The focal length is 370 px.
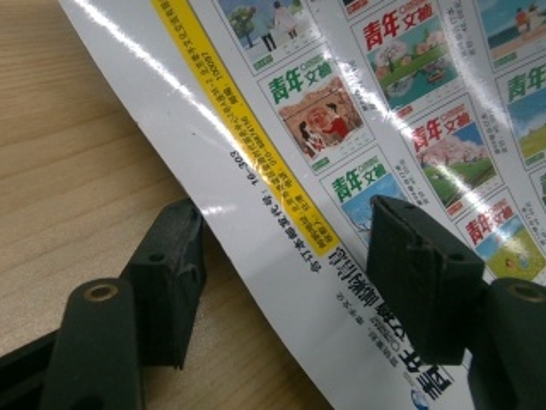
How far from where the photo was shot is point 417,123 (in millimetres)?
132

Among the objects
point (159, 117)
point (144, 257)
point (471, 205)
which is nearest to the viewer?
point (144, 257)

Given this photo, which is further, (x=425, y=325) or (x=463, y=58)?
(x=463, y=58)

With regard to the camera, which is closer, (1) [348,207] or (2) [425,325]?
(2) [425,325]

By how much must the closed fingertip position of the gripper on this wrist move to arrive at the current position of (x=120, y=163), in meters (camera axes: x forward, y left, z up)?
(0.003, 0.051, 0.021)

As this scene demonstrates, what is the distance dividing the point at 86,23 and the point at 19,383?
0.079m

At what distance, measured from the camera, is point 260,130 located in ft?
0.328

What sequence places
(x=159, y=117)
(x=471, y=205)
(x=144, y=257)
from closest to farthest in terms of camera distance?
(x=144, y=257), (x=159, y=117), (x=471, y=205)

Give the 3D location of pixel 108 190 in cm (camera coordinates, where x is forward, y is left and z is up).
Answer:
(11.1, 5.1, 0.4)

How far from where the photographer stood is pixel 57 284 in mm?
94

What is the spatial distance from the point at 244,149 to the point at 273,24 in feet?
0.124

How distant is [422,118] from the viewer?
0.136 m

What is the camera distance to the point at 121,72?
8.9 centimetres

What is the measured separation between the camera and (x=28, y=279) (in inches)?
3.60

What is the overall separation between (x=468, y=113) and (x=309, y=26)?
7.5 cm

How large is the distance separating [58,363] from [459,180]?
0.134 metres

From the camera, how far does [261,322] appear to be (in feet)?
0.360

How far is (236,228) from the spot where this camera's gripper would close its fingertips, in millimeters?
27

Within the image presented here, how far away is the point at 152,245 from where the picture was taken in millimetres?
71

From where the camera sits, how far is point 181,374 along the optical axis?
95 mm

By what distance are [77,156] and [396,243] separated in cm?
9.6

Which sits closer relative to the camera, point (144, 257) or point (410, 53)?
point (144, 257)

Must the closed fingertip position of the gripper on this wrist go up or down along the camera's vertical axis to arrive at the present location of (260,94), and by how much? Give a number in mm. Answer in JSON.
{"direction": "up", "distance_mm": 38}

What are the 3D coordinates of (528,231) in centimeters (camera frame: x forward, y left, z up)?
(14.6, -9.6, -1.0)

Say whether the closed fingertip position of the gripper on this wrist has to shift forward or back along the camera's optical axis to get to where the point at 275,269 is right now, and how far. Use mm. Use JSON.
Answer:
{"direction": "back", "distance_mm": 24}

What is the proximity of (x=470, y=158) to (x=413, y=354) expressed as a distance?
0.280 ft

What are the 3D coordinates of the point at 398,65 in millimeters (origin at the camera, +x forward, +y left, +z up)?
(136, -45, 50)
